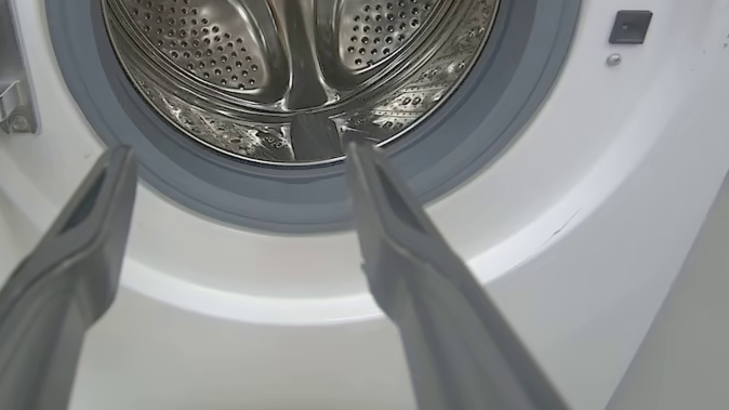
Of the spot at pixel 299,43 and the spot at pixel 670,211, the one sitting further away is the spot at pixel 299,43.
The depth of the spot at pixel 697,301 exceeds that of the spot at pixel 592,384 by 31.5 centimeters.
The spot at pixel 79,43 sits 31.3 centimeters from the camera.
